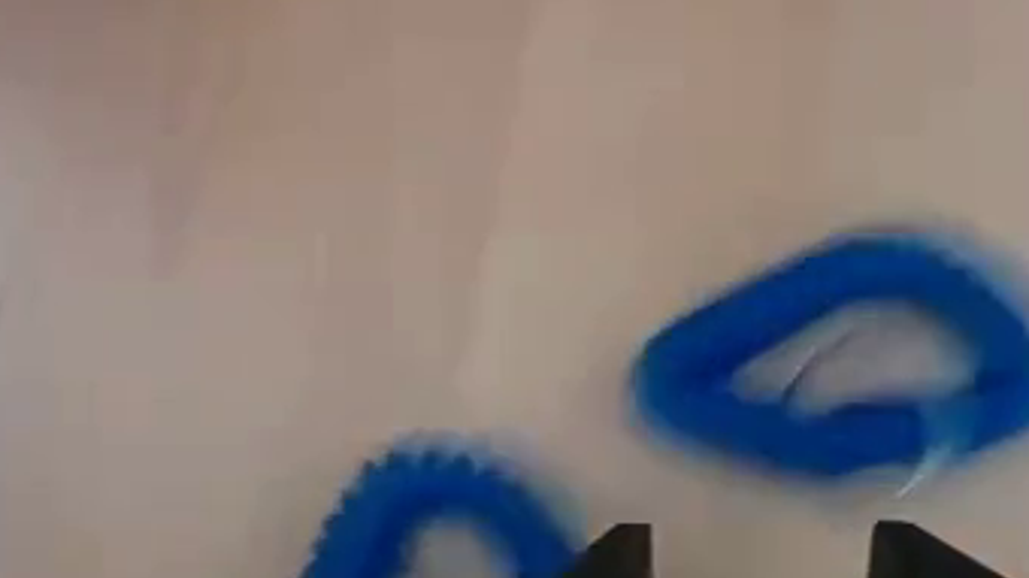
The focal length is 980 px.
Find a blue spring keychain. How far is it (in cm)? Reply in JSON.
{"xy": [873, 267], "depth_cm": 14.9}
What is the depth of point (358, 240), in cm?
15.1
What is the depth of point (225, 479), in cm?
14.3
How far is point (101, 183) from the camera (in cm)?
15.2
